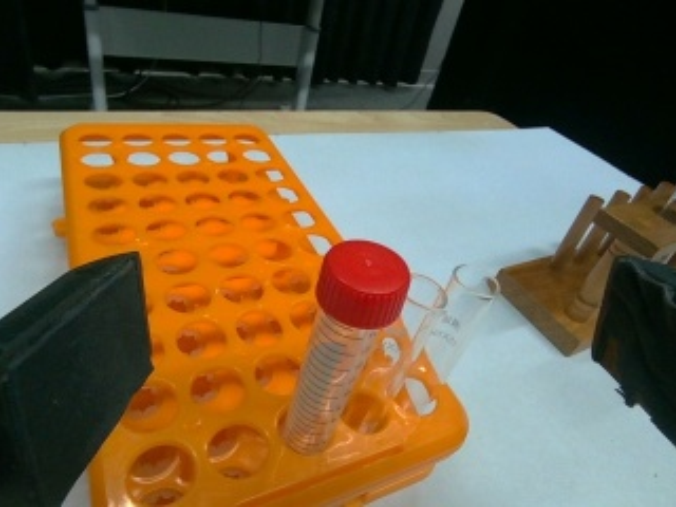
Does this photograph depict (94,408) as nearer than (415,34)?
Yes

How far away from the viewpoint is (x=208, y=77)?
2139 mm

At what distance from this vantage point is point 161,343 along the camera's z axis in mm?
164

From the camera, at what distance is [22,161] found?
0.309 m

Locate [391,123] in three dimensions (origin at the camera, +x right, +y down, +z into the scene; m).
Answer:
(0.066, -0.160, 0.567)

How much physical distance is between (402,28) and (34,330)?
2.650m

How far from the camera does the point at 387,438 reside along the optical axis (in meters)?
0.154

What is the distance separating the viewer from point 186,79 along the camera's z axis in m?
2.074

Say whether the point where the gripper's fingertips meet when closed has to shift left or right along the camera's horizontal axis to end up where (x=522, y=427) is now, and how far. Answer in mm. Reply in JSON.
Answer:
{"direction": "right", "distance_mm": 85}

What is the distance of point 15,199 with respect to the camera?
0.908ft

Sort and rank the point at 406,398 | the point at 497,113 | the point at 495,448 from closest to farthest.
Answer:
the point at 406,398
the point at 495,448
the point at 497,113

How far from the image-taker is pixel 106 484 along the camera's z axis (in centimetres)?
12.3

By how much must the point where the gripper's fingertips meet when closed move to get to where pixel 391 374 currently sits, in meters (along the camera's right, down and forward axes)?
(0.011, 0.032, 0.037)

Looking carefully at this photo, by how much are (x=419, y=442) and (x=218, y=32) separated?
1747 mm

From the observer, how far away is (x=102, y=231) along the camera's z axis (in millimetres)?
203

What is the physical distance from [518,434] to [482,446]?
0.023 metres

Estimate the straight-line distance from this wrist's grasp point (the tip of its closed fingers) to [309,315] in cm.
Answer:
8.8

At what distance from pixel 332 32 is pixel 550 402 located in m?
2.302

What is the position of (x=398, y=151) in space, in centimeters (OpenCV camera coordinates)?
(6.0, -10.2, 45.9)

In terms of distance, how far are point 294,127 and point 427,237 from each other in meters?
0.223

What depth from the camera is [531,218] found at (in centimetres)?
40.9

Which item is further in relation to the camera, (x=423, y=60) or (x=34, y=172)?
(x=423, y=60)

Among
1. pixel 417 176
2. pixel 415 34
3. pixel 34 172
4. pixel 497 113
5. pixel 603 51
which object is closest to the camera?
pixel 34 172

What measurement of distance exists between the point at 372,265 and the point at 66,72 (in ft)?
7.345

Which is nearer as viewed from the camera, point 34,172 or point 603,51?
point 34,172

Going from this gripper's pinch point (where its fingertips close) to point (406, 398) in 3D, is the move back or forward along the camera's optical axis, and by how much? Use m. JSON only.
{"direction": "forward", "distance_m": 0.055}

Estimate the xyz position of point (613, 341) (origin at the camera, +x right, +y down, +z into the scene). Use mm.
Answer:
(48, 15, 80)
